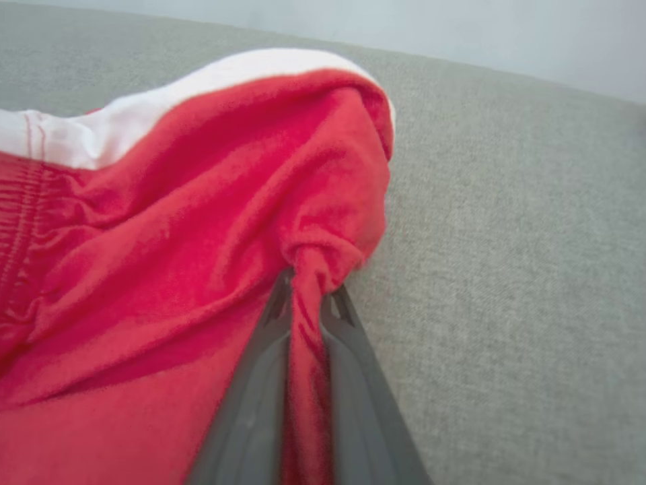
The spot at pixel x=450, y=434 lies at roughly 10.2cm from the camera.
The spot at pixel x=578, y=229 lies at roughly 15.4cm from the camera.
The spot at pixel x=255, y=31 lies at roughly 28.3cm from the camera.
